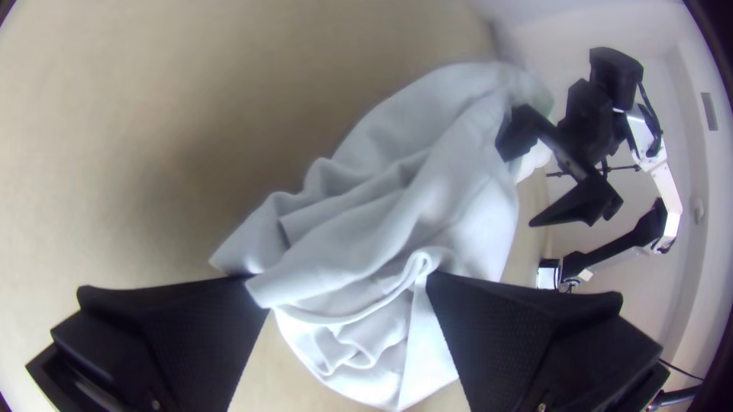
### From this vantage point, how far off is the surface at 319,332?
The depth of the surface at 319,332 is 108 millimetres.

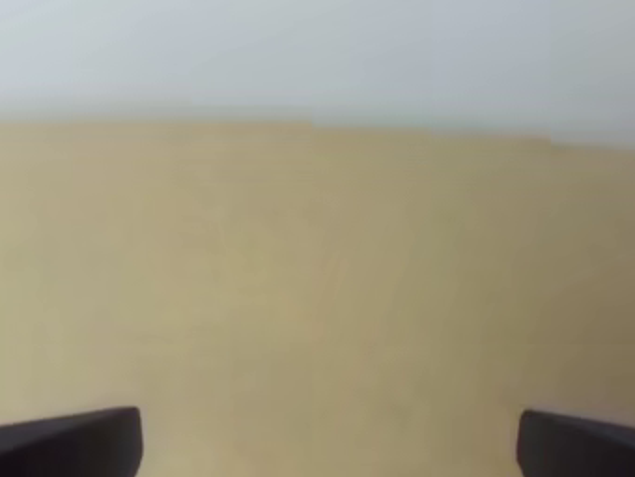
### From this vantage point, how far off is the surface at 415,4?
The depth of the surface at 415,4 is 655 millimetres.

